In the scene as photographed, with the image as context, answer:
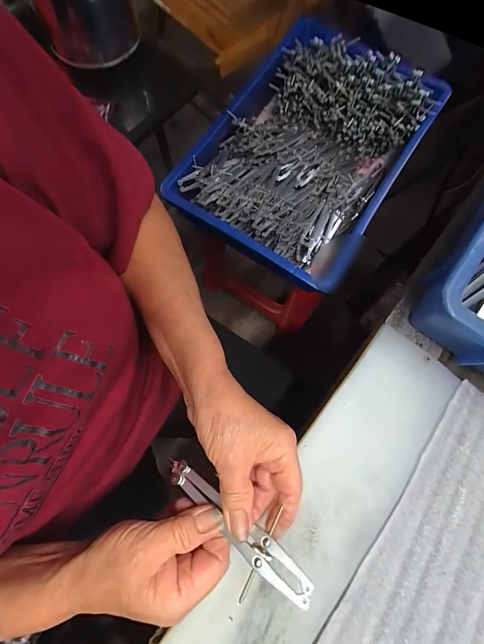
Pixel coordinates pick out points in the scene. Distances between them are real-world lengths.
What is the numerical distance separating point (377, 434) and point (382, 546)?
89 mm

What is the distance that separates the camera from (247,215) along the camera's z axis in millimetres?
438

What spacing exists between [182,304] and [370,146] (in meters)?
0.472

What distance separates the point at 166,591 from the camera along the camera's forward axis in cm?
17.9

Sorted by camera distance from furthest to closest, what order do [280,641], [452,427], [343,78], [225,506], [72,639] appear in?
1. [72,639]
2. [343,78]
3. [452,427]
4. [280,641]
5. [225,506]

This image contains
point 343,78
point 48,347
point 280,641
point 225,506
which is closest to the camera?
point 48,347

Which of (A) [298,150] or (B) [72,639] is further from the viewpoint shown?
(B) [72,639]

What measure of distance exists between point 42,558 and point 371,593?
257 millimetres

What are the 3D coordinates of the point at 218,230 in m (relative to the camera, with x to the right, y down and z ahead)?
(-0.035, -0.134, 0.427)

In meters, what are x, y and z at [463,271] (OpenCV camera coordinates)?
(0.167, -0.038, 0.220)

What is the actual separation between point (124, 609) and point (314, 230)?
42.8 cm

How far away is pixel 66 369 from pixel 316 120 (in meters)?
0.551

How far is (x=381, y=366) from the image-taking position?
26.8 centimetres

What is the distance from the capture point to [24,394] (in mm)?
169

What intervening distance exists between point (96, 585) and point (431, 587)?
0.261 meters

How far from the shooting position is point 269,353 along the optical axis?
109.4 cm

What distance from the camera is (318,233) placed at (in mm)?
427

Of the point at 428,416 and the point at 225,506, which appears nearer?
the point at 225,506

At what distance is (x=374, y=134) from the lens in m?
0.486

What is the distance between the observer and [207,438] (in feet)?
0.639

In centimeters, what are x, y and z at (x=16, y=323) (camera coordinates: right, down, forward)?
(-11.7, 0.1, 15.2)

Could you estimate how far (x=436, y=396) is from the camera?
266mm
